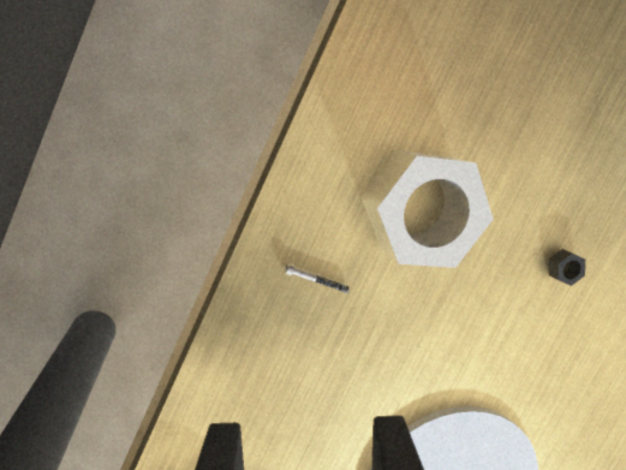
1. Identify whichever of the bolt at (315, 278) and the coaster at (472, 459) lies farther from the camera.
the coaster
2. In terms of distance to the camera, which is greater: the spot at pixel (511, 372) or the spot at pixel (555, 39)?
the spot at pixel (511, 372)
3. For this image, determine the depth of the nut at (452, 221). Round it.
7 inches
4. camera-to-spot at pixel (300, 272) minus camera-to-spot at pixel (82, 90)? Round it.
-30 inches
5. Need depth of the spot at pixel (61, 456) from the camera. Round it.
28 inches
